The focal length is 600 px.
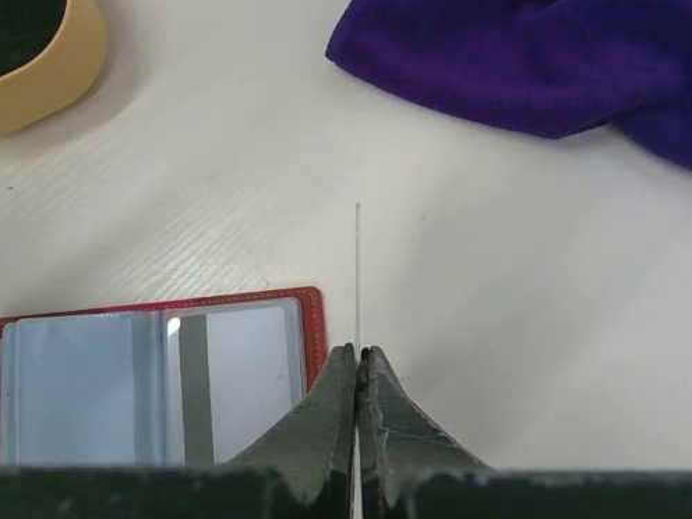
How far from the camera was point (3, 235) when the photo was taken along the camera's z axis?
0.299m

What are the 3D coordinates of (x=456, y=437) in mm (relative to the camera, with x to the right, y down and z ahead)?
(49, 79, 262)

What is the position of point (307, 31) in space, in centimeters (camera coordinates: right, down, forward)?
(-1.9, -11.4, 31.0)

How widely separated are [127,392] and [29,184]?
0.380 ft

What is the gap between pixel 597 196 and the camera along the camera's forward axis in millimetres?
281

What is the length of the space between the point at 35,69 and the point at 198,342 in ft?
0.458

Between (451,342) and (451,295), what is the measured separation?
22 mm

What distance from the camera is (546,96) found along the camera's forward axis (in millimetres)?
275

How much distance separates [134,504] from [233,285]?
256mm

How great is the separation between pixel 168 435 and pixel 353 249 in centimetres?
12.0

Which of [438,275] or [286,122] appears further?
[286,122]

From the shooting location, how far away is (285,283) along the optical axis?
0.283 meters

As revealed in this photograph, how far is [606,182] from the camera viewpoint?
28.2 cm

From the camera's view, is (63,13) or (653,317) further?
(63,13)

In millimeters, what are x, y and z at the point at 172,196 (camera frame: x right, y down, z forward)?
(-84, -30, 296)

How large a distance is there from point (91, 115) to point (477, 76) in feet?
0.629

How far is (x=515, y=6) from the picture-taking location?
288 millimetres

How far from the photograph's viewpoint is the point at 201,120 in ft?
0.997

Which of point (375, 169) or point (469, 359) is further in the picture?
point (375, 169)

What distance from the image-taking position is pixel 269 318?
10.70 inches

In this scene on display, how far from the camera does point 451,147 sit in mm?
291
